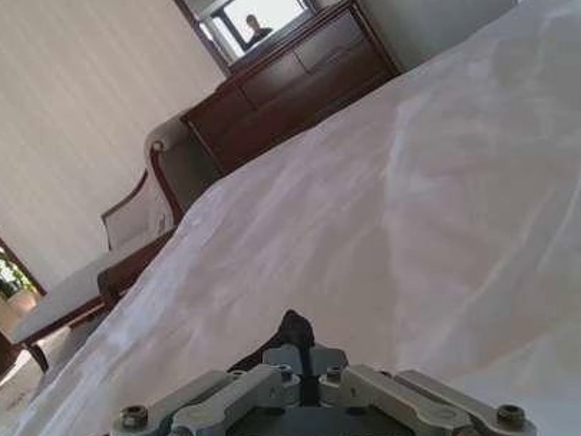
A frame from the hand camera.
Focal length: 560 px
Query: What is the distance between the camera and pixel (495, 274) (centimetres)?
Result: about 42.9 cm
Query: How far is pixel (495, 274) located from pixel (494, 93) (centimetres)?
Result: about 39.6 cm
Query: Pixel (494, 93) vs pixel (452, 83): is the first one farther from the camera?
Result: nope
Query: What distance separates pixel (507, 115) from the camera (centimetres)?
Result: about 66.6 cm
